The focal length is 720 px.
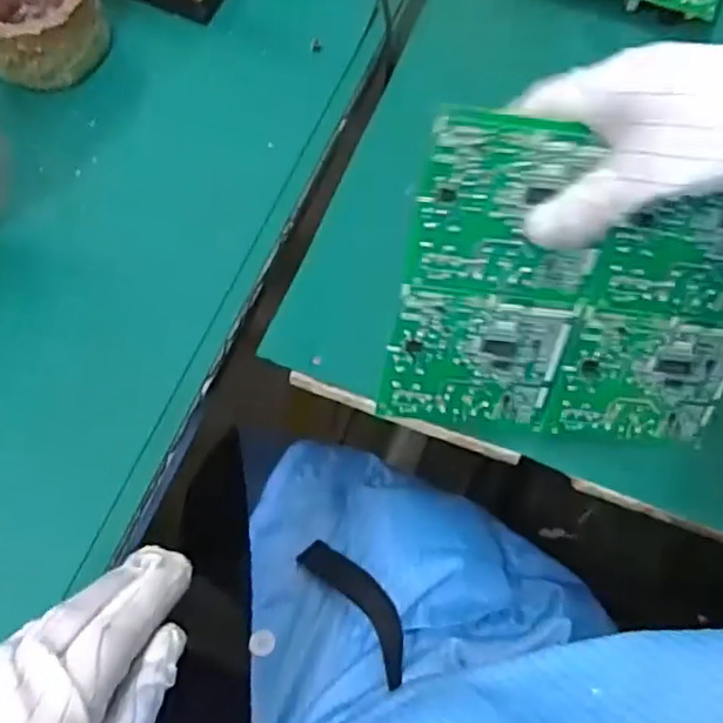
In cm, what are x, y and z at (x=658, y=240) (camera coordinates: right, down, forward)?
(14.5, -5.9, 36.2)

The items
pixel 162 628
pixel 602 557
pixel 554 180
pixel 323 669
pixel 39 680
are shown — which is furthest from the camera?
pixel 602 557

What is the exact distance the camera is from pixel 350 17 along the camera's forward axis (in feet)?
1.689

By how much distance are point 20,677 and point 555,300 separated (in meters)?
0.295

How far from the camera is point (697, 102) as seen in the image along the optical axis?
0.954 ft

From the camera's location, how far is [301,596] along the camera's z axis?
54.1 cm

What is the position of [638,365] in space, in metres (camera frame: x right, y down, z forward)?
(0.151, 0.002, 0.400)

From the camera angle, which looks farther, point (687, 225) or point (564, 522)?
point (564, 522)

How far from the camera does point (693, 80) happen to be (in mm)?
293

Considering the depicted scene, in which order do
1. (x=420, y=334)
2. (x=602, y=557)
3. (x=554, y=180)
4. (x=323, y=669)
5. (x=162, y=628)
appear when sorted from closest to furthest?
(x=162, y=628)
(x=554, y=180)
(x=420, y=334)
(x=323, y=669)
(x=602, y=557)

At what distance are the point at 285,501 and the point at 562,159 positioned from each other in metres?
0.366

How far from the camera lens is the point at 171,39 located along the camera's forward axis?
513 millimetres

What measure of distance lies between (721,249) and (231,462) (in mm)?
417

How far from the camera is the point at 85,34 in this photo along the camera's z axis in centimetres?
47.2

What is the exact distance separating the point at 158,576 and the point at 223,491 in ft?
1.107

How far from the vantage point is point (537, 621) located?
49.0 cm

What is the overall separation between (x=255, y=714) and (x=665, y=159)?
434 mm

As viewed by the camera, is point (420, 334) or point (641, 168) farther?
point (420, 334)

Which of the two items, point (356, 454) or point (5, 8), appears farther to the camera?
point (356, 454)

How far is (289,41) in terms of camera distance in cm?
51.4

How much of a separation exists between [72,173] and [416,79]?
0.820ft

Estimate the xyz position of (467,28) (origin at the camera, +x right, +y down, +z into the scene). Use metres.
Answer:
(0.078, -0.247, 0.546)

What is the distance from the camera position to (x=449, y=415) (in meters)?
0.412
